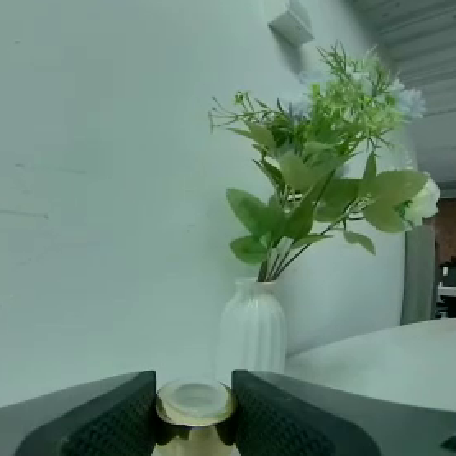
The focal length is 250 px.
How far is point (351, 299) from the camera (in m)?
0.521
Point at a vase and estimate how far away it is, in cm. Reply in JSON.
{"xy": [251, 328], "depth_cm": 19.8}
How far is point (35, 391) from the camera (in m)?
0.164
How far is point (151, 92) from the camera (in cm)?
22.1
